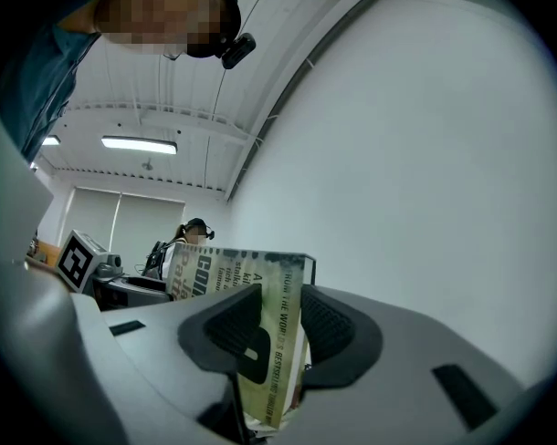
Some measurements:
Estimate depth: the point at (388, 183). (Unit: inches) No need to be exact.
~14 in.

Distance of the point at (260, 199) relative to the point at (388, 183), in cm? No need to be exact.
~115 cm.

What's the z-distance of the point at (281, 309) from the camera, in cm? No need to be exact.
~10 cm.

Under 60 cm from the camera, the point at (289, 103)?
No.

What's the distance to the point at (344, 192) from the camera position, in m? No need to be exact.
~0.51 m.

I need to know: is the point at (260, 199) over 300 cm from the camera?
No.

